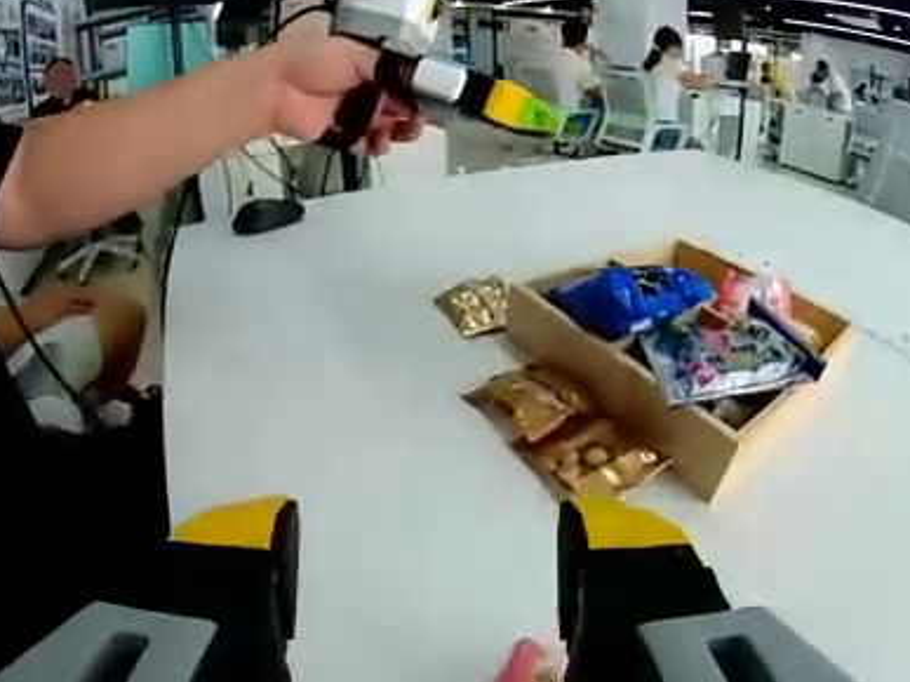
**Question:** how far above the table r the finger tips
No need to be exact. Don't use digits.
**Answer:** four inches

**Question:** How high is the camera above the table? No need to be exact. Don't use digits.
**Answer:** eight inches

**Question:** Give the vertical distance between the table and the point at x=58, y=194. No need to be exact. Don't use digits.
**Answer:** six inches

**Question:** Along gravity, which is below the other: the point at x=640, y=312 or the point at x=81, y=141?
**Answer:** the point at x=640, y=312

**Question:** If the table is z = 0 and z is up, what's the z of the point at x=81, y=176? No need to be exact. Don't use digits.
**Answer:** six inches

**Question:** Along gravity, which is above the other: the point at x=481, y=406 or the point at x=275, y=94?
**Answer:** the point at x=275, y=94

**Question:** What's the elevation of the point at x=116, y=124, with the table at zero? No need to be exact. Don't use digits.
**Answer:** seven inches

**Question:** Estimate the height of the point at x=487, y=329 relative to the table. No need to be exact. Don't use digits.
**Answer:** zero inches

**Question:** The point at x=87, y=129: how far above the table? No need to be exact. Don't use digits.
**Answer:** seven inches

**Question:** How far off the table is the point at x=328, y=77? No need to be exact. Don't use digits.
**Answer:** eight inches

